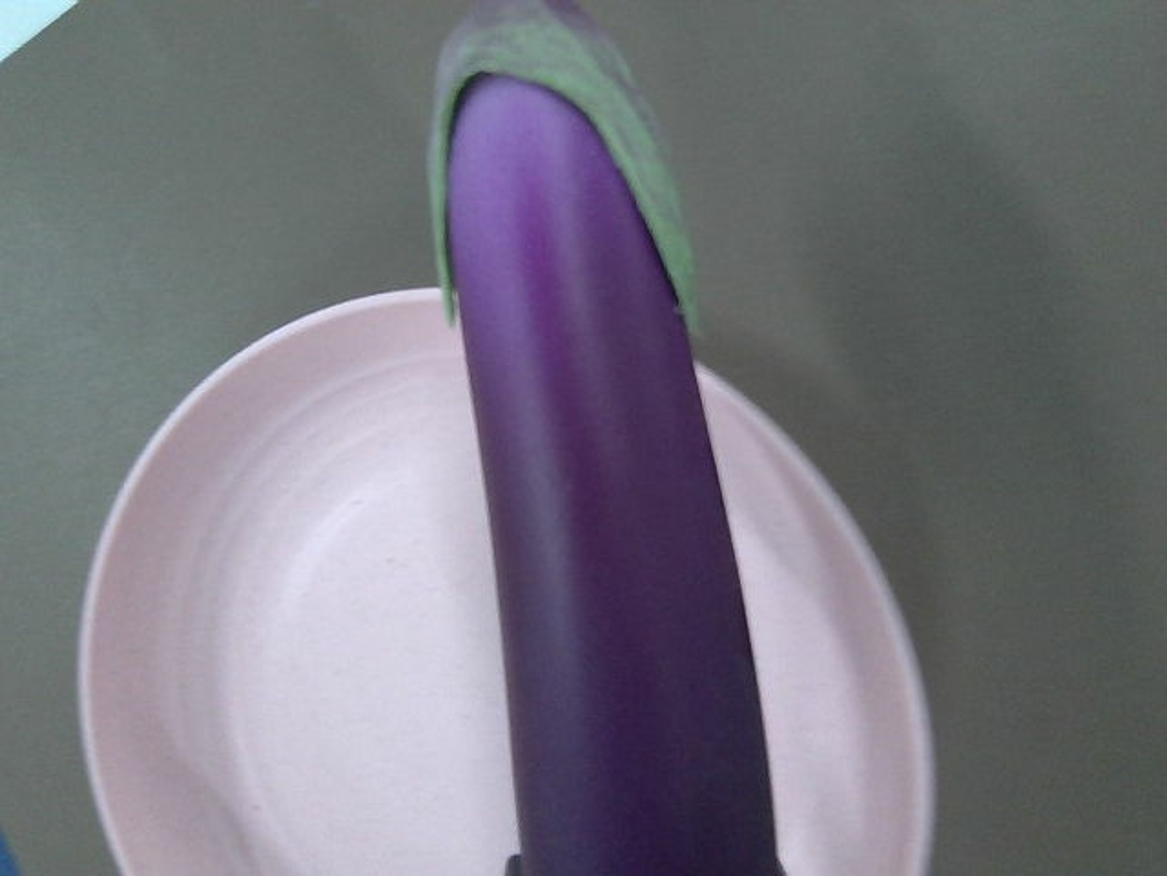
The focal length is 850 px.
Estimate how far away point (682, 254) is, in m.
0.104
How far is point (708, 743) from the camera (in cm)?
9.1
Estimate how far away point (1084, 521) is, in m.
0.198
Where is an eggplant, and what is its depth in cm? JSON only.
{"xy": [602, 603], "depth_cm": 9.1}
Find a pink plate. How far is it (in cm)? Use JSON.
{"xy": [276, 639], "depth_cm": 23.7}
